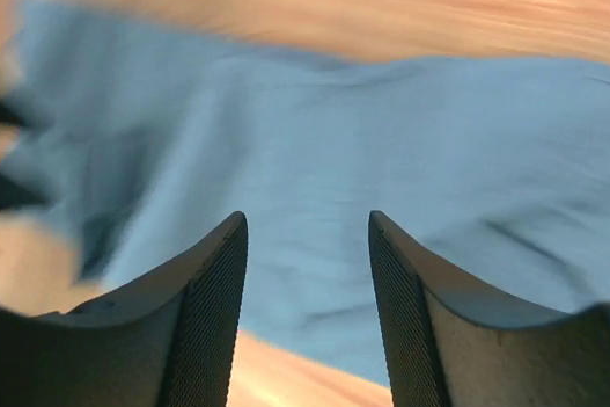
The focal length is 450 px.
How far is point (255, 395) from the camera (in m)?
0.375
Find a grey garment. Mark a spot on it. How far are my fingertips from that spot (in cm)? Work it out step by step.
Where the fingertips would meet: at (307, 223), depth: about 14.9 cm
Grey garment: at (536, 169), depth: about 30.2 cm
Forward = object depth - fingertip depth = 30.2 - 14.9 = 15.3 cm
Right of the fingertips: about 15.4 cm
Down from the fingertips: about -1.5 cm
Distance = sqrt(forward^2 + right^2 + down^2) = sqrt(15.3^2 + 15.4^2 + (-1.5)^2) = 21.8 cm
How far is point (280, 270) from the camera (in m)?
0.359
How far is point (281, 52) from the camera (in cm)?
37.8
